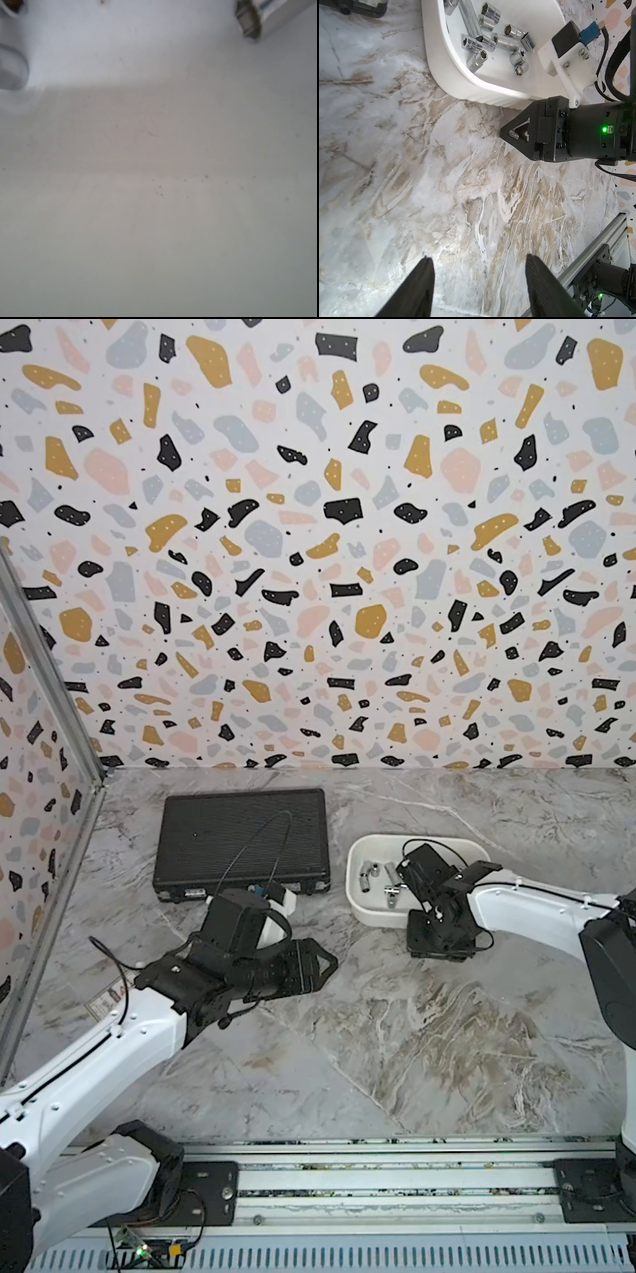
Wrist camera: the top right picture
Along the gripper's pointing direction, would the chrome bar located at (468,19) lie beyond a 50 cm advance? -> no
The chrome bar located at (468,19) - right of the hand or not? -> no
